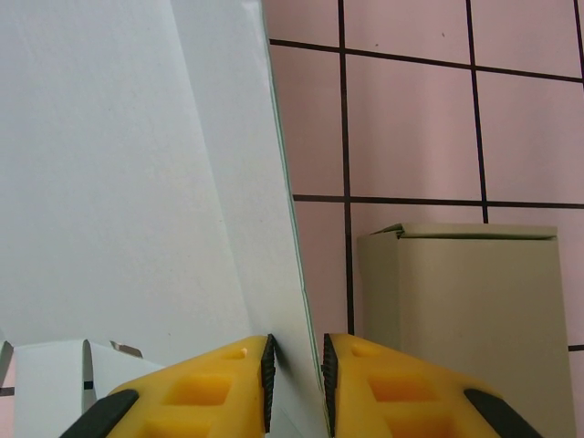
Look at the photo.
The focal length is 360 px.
[request] How far does the camera sit from the small tan carton near [465, 311] (metres)?
[reply] ~0.187 metres
[request] How far does the camera sit from the point at [324, 69] (metres)?
[reply] ~0.231 metres
[request] Depth of the point at [286, 139] from the viewer (metres)?
[reply] ~0.220 metres
[request] Which one is less deep in the scene, the point at [224, 356] or the point at [501, 391]?
[reply] the point at [224, 356]
[request] How far into the scene is the point at [454, 333], counting from the camera (metres)?
[reply] ~0.184 metres
[request] checking depth order, the point at [381, 193] or the point at [474, 225] nearer the camera?
[reply] the point at [474, 225]
